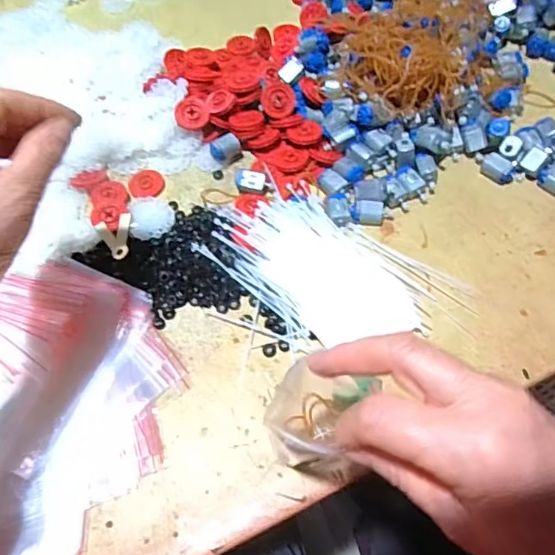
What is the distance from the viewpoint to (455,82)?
43.7 centimetres

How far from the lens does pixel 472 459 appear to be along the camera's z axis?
0.611 ft

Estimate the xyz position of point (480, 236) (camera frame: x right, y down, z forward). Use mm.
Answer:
(170, -35, 421)

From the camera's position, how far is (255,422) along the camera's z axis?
0.348m

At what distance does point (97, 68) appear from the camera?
500mm

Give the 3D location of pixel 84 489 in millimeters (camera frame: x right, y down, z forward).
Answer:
(-128, 140, 325)

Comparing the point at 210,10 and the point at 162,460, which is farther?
the point at 210,10

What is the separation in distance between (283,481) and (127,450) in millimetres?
108

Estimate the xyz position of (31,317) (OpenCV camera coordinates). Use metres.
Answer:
(-0.187, 0.030, 0.369)

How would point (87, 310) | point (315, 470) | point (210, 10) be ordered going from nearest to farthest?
point (315, 470) → point (87, 310) → point (210, 10)

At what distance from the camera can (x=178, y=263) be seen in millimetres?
396

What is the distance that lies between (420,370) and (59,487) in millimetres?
253

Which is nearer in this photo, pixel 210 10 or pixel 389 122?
pixel 389 122

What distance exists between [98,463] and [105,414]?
3.2cm

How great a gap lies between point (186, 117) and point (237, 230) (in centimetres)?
13.4

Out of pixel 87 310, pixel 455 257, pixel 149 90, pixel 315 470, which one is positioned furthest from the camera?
pixel 149 90

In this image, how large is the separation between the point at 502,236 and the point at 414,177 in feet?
0.290

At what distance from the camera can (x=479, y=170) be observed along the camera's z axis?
1.501ft

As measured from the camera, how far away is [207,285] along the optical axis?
15.47 inches

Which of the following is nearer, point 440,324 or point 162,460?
point 162,460

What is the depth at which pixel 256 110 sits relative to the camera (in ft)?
1.552

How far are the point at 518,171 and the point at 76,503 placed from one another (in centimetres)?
44.6

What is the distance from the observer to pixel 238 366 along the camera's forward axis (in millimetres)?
369
